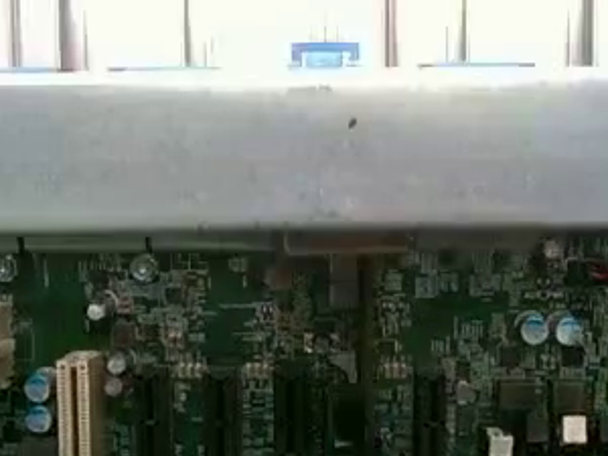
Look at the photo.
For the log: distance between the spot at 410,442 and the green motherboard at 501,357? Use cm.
3.7
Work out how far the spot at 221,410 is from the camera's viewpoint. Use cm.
23.8
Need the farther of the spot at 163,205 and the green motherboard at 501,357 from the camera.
green motherboard at 501,357
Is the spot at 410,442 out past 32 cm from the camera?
no
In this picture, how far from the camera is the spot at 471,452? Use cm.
23.5
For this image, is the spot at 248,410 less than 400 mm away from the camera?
yes
